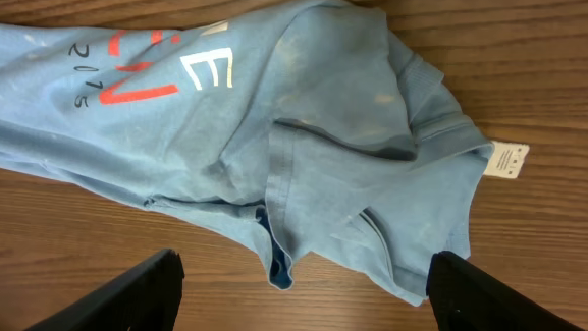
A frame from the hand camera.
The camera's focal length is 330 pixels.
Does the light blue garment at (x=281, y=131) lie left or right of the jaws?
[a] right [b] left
b
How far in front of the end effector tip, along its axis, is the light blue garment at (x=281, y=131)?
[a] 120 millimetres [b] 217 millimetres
a
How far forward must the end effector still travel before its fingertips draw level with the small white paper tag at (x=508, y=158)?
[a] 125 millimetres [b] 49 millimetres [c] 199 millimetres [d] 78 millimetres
a
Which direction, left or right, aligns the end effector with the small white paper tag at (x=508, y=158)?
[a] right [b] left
a
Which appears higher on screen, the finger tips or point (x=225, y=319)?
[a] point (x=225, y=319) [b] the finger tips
b
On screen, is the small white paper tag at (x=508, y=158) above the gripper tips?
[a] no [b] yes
b
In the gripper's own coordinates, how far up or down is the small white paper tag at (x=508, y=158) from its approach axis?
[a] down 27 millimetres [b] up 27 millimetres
a
